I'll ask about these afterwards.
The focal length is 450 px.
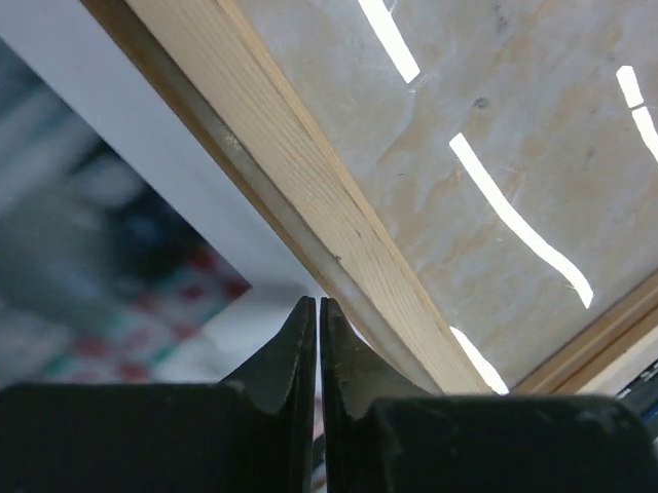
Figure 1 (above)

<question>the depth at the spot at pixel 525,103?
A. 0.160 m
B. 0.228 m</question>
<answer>A</answer>
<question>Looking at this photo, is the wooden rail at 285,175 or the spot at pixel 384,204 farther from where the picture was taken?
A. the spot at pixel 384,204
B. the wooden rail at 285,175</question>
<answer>A</answer>
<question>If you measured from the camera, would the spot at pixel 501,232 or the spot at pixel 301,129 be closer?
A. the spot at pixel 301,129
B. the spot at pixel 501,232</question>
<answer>A</answer>
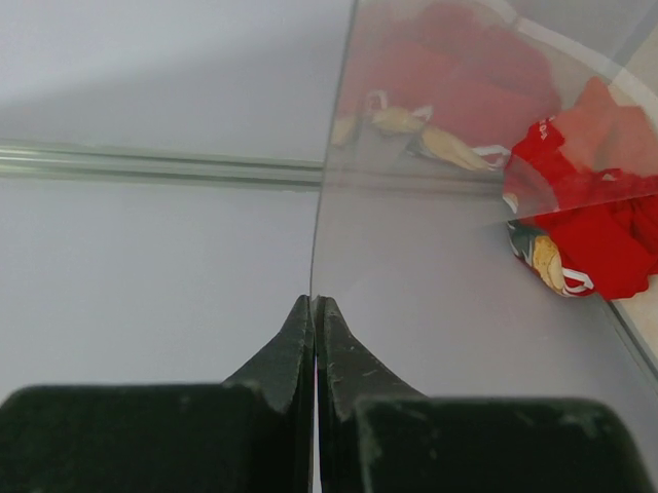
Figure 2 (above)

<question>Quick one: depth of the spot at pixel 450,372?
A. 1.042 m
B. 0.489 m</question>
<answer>B</answer>
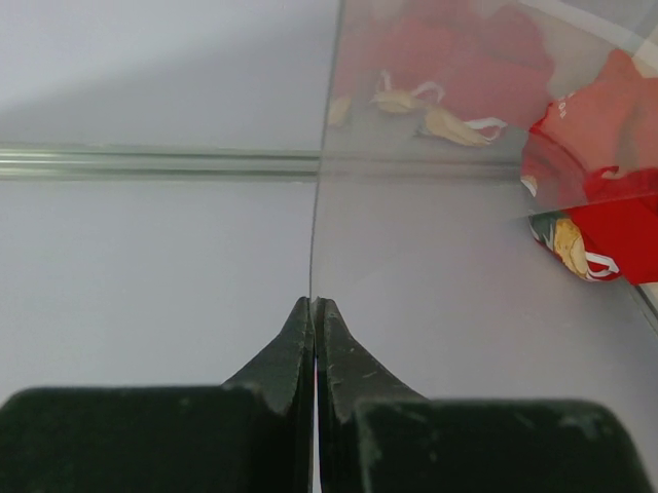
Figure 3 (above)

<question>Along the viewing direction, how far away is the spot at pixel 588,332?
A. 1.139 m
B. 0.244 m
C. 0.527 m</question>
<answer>C</answer>
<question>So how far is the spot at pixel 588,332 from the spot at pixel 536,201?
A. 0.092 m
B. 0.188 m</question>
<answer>B</answer>
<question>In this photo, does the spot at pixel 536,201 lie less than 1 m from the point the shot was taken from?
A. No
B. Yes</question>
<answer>B</answer>
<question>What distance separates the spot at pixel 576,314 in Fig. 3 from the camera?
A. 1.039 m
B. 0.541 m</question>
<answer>B</answer>
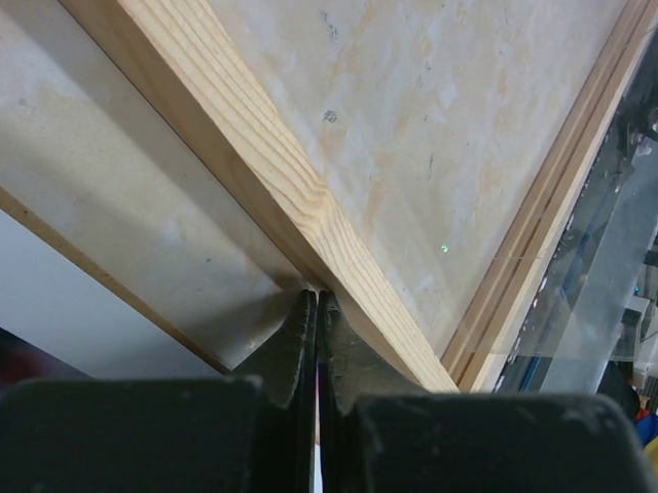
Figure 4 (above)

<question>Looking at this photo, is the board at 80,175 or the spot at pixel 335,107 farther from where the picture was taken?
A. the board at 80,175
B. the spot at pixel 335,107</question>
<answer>B</answer>
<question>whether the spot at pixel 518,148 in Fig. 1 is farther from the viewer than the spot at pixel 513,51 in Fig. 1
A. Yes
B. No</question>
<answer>A</answer>
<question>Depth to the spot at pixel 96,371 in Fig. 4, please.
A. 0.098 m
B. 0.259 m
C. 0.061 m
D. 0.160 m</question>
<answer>A</answer>
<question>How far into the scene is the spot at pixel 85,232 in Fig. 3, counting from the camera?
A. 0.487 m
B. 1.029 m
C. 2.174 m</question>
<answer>A</answer>
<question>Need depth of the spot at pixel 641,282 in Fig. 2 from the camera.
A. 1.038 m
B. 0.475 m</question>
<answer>B</answer>
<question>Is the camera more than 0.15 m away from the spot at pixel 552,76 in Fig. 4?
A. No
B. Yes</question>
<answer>B</answer>
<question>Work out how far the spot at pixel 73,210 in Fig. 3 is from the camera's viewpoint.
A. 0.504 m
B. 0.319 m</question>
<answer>A</answer>
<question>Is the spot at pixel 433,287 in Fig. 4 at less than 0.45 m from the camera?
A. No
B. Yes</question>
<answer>B</answer>
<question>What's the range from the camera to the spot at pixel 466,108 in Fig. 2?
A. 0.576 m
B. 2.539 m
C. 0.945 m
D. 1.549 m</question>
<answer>A</answer>
